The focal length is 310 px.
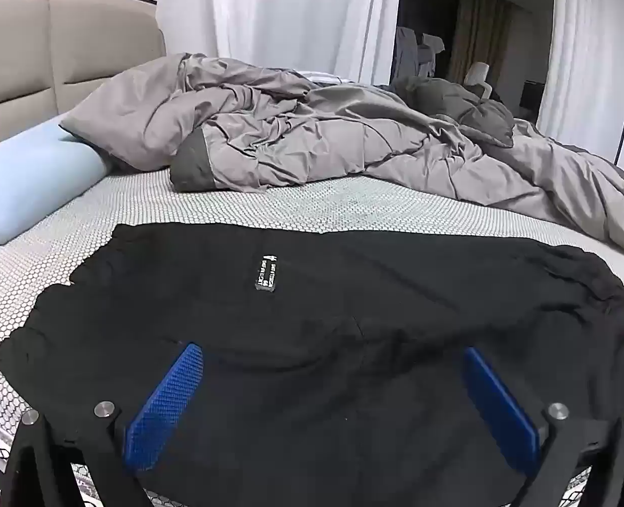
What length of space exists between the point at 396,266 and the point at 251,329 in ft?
0.76

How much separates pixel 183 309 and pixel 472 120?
34.53 inches

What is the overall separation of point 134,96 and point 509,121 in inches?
44.26

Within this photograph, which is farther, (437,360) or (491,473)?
(437,360)

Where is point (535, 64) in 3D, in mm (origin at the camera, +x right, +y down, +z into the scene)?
(2881, -2515, 2677)

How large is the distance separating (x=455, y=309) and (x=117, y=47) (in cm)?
182.6

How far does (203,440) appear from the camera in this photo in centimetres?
19.3

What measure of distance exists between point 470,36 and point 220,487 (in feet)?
15.68

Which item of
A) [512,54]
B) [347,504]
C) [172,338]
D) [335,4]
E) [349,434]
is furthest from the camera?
[512,54]

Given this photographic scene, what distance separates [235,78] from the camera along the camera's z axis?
849mm

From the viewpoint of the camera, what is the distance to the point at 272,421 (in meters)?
0.21

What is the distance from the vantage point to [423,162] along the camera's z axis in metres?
0.75

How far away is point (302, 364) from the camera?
266 millimetres

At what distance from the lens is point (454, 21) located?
3.04 meters

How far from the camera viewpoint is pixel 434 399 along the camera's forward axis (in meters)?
0.23

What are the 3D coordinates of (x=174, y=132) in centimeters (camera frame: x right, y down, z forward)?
(-38.1, -33.0, 74.2)

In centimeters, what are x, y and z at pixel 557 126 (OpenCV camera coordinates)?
(194.4, -103.5, 173.0)

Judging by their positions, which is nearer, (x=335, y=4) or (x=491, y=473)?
(x=491, y=473)

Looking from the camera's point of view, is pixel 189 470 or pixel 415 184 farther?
pixel 415 184

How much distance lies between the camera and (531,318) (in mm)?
316

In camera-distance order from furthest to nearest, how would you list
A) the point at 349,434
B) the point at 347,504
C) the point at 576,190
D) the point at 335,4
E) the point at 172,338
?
the point at 335,4 > the point at 576,190 > the point at 172,338 > the point at 349,434 > the point at 347,504

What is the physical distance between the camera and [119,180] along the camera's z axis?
736 mm

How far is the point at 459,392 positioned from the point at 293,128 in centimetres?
78.5
